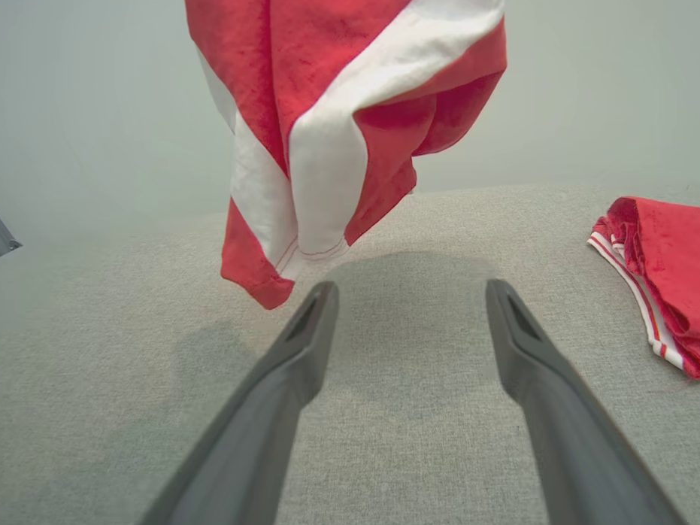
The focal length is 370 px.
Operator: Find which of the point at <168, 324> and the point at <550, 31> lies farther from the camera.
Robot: The point at <550, 31>.
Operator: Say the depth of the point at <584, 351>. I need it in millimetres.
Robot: Around 239 mm.
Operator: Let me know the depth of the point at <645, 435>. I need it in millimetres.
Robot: Around 191 mm.
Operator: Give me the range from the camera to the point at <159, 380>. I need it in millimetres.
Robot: Around 298 mm.
